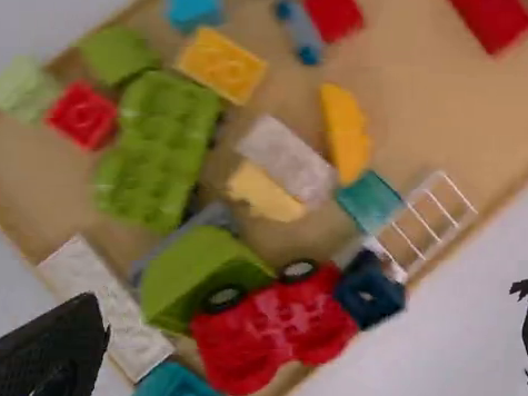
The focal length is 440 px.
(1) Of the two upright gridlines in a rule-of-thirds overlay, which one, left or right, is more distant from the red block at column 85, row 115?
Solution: right
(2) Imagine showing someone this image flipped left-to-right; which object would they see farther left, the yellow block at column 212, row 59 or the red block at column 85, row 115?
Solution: the yellow block
